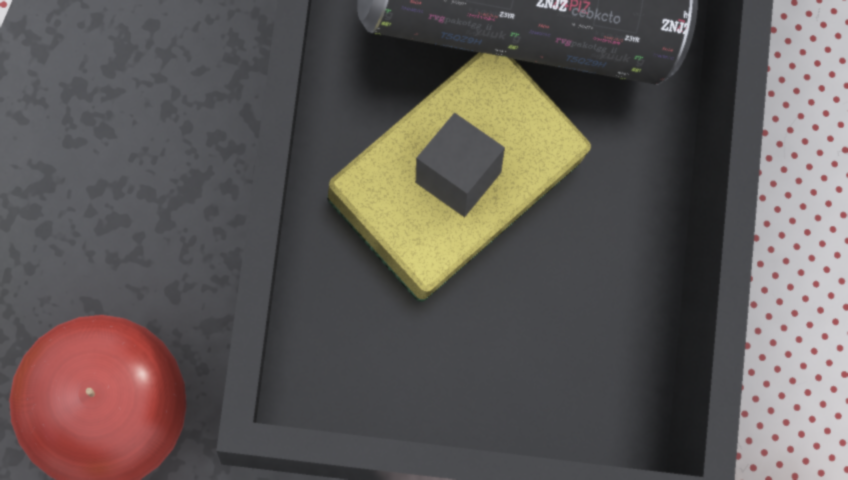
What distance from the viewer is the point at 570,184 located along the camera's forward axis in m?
0.818

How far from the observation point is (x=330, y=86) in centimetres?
81.8

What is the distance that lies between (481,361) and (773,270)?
13.6 cm

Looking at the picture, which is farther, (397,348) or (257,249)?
(397,348)

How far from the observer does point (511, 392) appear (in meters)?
0.799

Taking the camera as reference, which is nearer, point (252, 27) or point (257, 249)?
point (257, 249)

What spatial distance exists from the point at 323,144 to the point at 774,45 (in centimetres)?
20.8

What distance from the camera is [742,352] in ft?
2.417

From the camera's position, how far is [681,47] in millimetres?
772

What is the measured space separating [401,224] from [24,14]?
0.630 feet

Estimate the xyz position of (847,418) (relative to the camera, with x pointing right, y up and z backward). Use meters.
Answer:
(0.184, -0.077, -0.813)

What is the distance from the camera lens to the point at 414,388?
0.796m

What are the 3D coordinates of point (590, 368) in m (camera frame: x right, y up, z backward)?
(0.071, -0.055, -0.804)

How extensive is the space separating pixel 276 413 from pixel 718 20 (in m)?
0.254

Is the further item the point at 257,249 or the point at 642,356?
the point at 642,356

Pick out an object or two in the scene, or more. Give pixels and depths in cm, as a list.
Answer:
- sponge (420, 218): 77.8 cm

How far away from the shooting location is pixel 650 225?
818mm

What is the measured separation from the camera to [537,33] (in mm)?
761
